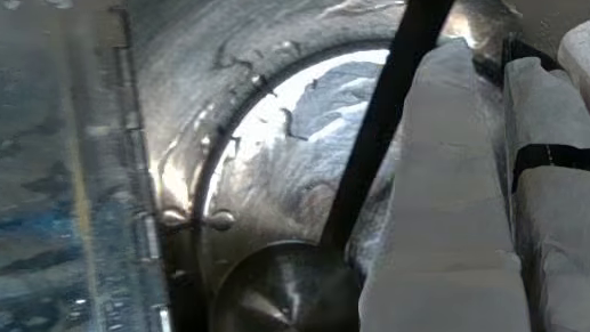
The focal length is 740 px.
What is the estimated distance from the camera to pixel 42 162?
0.197m

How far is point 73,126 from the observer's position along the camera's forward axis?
0.659 ft

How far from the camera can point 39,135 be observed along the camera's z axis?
0.651 ft

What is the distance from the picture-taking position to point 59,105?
20.2 cm

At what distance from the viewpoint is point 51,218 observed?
19.3 centimetres

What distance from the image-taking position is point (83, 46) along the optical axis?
0.682ft

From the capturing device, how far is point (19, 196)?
7.61 inches

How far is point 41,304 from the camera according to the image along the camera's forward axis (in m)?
0.187
